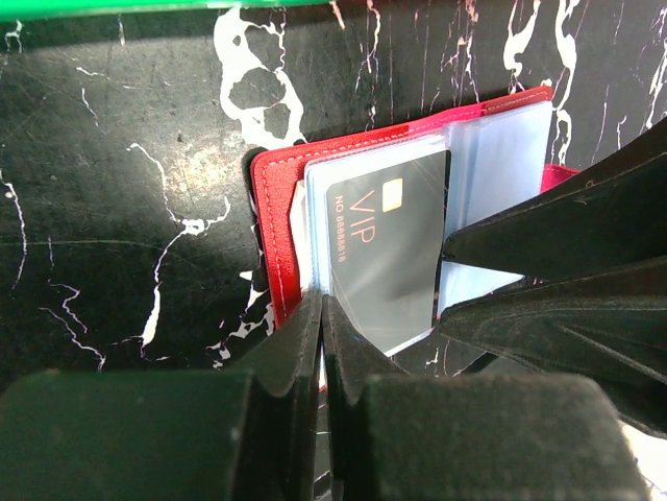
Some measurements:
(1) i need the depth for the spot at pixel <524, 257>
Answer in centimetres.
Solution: 17.0
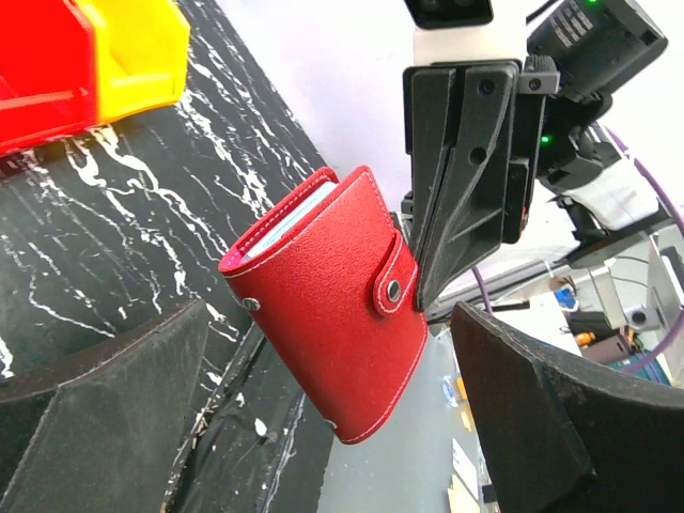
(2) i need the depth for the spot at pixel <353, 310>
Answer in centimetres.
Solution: 17.2
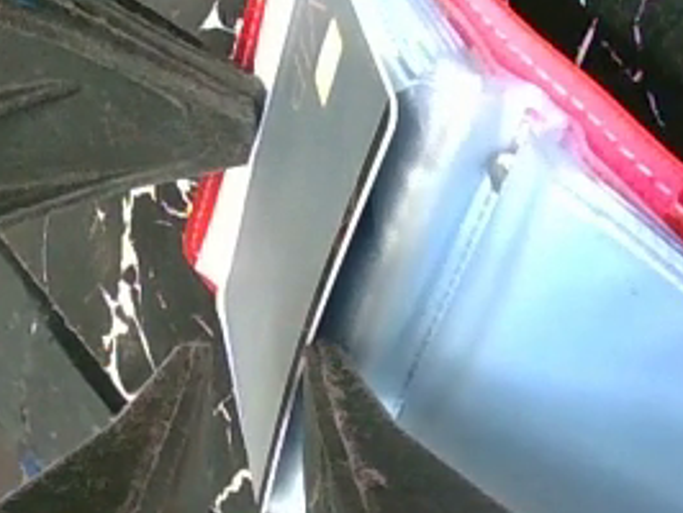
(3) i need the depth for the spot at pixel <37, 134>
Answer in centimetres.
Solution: 17.9
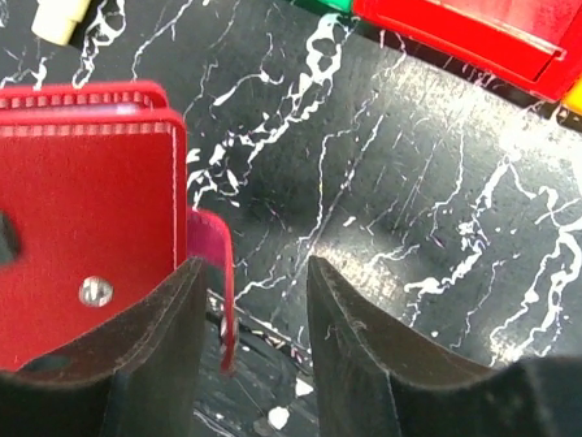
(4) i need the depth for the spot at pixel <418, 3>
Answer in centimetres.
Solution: 26.1
